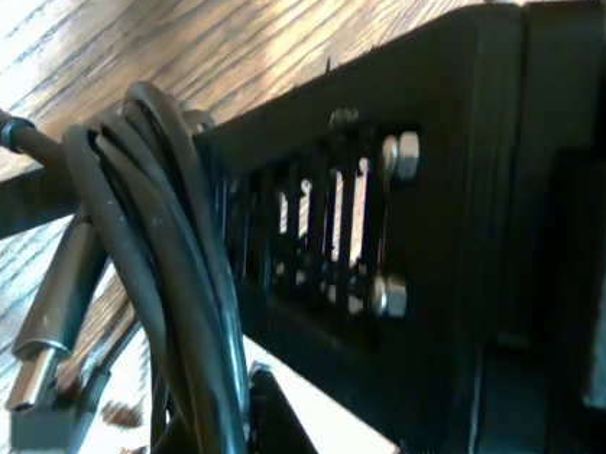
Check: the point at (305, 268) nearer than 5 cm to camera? No.
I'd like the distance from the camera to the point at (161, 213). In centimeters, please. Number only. 7.8
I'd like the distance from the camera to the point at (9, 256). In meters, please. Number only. 0.134
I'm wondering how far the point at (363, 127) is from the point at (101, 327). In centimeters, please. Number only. 13.5
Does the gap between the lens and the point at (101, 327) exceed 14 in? No.
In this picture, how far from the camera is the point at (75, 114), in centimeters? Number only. 14.0
